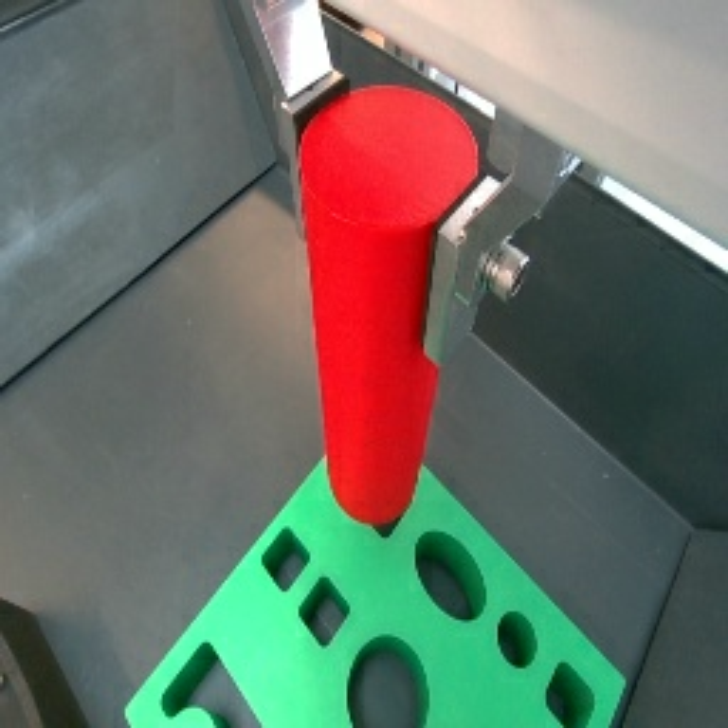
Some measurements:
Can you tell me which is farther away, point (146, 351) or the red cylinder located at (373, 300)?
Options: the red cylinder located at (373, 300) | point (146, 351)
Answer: point (146, 351)
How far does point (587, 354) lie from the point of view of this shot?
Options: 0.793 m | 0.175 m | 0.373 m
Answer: 0.373 m
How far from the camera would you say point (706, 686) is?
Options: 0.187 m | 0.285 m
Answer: 0.285 m
